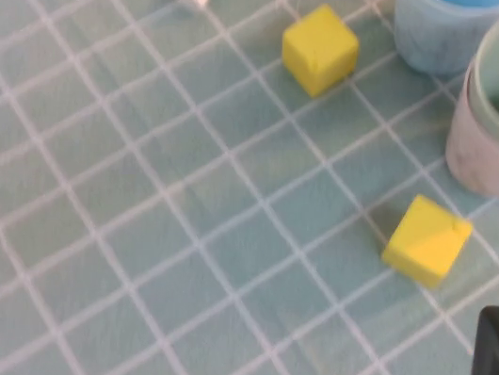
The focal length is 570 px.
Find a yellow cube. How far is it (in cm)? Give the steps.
Position in the image: (321, 46)
Opposite edges: (291, 72), (347, 27)
Span in pixels = √((347 - 291)² + (72 - 27)²) = 72 px
Actual span ≈ 4.6 cm
Distance from the camera = focal length · actual span / span in pixels = 570 · 4.6 / 72 = 36.4 cm
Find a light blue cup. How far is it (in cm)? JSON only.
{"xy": [446, 8], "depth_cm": 30.6}
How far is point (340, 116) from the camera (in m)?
0.381
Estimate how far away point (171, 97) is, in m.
0.386
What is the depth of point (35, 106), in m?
0.383
